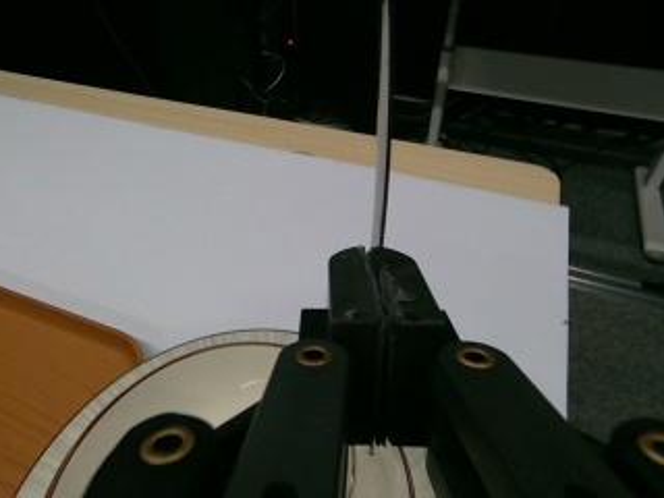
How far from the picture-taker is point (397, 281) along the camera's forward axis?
0.093 m

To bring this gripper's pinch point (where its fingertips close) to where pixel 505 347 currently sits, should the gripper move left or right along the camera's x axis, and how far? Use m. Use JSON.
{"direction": "right", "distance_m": 0.096}

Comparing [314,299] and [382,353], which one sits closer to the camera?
[382,353]

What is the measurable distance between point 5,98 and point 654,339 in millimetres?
1381

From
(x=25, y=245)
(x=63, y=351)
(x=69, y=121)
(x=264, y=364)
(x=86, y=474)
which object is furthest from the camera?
(x=69, y=121)

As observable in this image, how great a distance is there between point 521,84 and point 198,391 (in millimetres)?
1596

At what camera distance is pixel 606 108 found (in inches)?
55.73

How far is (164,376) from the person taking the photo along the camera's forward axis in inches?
6.78

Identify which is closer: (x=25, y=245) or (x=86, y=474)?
(x=86, y=474)

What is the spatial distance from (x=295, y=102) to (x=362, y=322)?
1.739 meters

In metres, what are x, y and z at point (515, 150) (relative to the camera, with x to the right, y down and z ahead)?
(0.711, -0.383, 1.761)

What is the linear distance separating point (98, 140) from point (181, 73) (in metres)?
1.061

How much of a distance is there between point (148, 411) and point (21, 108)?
1.645 ft

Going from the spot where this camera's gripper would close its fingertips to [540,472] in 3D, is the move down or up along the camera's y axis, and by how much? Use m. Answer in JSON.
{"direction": "down", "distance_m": 0.017}

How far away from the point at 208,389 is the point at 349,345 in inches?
4.61

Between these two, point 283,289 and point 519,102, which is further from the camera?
point 519,102

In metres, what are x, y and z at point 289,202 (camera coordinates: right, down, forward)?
(-0.036, -0.039, 0.374)

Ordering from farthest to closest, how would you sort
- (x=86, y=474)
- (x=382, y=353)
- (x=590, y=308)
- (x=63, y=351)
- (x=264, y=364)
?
(x=590, y=308) > (x=63, y=351) > (x=264, y=364) > (x=86, y=474) > (x=382, y=353)

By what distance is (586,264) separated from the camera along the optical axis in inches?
51.45

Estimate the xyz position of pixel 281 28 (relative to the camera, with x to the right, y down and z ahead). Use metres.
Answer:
(-0.185, -0.798, 1.619)

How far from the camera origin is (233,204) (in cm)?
37.3

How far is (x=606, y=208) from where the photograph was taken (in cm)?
149.3

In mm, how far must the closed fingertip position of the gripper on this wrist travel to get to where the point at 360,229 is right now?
238

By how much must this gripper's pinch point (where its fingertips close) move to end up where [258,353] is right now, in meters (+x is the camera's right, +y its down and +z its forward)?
(-0.036, 0.035, 0.068)

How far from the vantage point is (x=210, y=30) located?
132.9 centimetres

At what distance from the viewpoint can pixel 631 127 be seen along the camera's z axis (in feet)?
5.686

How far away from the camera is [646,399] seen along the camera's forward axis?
0.995 metres
